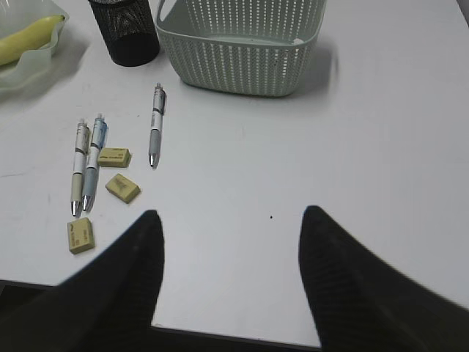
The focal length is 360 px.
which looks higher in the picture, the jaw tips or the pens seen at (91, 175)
the pens seen at (91, 175)
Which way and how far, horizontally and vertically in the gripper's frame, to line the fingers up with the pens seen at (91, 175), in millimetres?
154 left / 108 down
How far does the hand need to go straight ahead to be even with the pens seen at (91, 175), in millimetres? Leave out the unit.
268
